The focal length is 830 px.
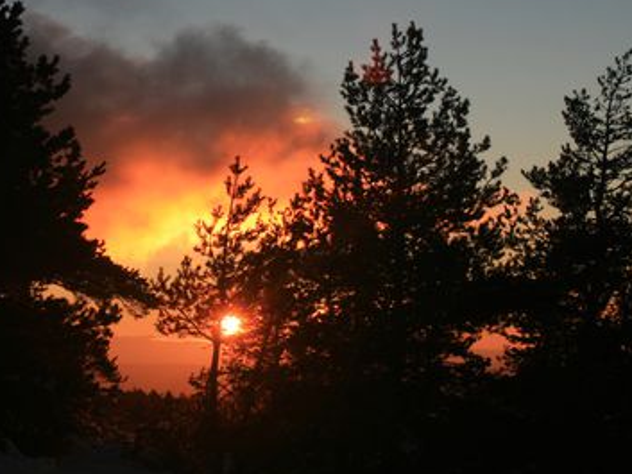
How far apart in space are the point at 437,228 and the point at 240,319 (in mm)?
7752

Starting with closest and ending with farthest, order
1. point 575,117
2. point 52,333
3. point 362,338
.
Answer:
1. point 52,333
2. point 362,338
3. point 575,117

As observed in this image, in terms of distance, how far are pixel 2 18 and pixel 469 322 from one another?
16561 millimetres

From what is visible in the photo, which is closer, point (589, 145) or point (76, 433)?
point (76, 433)

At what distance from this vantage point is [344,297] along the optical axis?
26.4 metres

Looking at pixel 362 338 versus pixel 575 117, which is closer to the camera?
pixel 362 338

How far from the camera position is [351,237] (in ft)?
87.0

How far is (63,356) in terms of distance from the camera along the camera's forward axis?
21269 mm

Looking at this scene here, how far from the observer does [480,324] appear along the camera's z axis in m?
26.8

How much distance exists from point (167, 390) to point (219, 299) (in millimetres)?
7005

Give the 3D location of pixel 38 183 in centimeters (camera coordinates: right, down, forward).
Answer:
(-742, -144, 2224)

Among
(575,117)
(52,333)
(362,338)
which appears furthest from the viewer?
(575,117)

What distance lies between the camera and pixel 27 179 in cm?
2208

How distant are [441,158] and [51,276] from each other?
12.6 meters

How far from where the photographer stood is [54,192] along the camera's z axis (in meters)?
22.1

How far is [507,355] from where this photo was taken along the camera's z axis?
26.8m

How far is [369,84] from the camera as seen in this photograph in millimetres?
27830

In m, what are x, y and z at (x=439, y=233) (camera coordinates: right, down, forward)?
(3.90, -0.12, 26.40)

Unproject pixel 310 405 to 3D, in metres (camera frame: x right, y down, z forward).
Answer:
(-0.16, 4.89, 24.57)

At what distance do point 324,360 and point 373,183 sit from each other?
19.9ft

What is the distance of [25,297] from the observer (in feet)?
71.6

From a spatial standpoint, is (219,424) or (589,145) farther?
(589,145)

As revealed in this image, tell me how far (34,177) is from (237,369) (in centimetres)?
882
